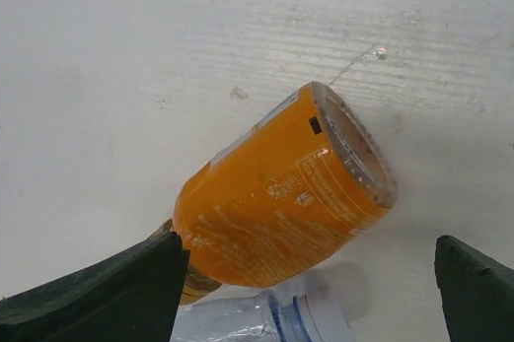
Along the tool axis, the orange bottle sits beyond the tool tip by 1.8cm.
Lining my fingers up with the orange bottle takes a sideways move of 0.4cm left.
